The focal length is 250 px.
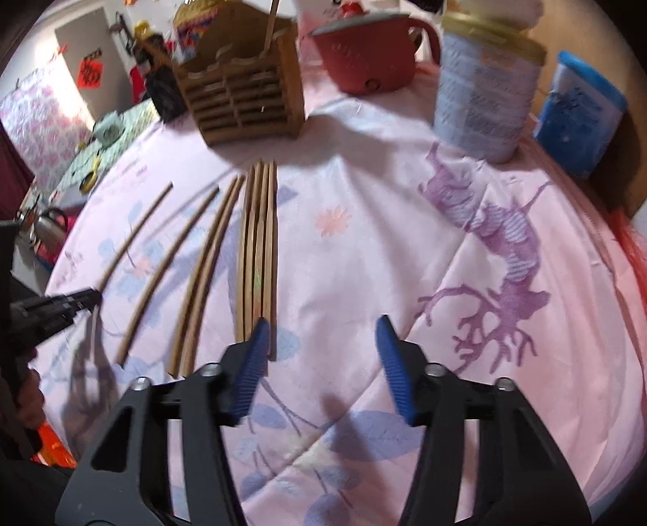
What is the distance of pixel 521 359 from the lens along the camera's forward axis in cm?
12.8

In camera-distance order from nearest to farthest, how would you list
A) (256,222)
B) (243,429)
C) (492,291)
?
(243,429), (492,291), (256,222)

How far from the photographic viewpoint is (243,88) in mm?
229

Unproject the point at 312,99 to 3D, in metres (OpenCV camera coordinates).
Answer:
(-0.019, -0.261, 0.349)

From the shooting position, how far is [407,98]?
1.038 ft

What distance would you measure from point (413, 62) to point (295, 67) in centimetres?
20.1

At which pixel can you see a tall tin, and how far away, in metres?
[485,93], 0.177 metres

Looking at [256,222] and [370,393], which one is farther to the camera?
[256,222]

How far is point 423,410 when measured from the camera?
0.203 ft

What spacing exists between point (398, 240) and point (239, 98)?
0.802ft

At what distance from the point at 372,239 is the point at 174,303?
178mm

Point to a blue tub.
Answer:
[578, 117]

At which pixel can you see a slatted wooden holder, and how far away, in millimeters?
(246, 93), 235 millimeters

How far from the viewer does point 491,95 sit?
0.570 ft

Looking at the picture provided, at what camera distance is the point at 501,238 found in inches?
7.27

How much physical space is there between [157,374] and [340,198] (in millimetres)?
224

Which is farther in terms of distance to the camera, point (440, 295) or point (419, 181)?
point (419, 181)

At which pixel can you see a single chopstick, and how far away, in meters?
(165, 264), 0.210 meters

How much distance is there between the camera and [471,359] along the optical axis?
140mm

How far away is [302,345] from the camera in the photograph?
162 mm

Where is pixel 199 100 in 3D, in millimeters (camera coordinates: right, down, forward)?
(-161, -203, 243)

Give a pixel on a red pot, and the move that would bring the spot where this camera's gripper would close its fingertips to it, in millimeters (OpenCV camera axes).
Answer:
[368, 53], offset (61, -326, 129)
